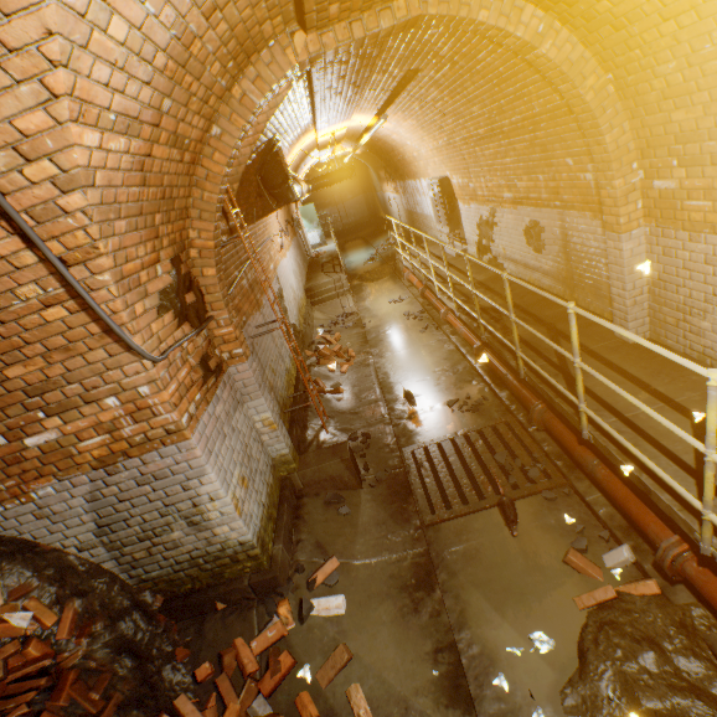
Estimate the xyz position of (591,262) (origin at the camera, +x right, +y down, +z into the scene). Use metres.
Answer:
(2.99, -1.24, 5.17)

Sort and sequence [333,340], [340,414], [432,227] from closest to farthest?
[340,414]
[333,340]
[432,227]

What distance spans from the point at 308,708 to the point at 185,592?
1.55 m

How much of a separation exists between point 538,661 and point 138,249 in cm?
422

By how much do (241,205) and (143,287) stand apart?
367 centimetres

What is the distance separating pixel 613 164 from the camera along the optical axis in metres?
3.81

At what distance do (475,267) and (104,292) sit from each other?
7.95m

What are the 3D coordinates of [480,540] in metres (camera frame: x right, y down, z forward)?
(1.25, 1.87, 4.12)

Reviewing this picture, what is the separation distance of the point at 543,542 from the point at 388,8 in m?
4.89

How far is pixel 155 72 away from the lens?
2.09 m

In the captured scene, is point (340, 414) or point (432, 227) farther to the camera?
point (432, 227)

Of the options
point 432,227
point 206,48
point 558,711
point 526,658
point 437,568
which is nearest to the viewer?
point 206,48

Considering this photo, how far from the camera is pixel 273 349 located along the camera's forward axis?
652 centimetres

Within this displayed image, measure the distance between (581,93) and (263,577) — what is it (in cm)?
524

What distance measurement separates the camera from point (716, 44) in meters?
2.58

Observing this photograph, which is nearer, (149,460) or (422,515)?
(149,460)

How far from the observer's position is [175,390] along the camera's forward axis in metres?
3.05

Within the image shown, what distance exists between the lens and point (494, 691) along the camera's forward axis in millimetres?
2997

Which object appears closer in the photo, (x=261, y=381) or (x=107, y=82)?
(x=107, y=82)

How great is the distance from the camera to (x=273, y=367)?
20.2ft

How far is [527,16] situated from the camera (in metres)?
3.29

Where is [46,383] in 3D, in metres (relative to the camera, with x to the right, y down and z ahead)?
(-2.19, 0.18, 2.74)

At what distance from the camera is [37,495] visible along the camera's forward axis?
3196 mm
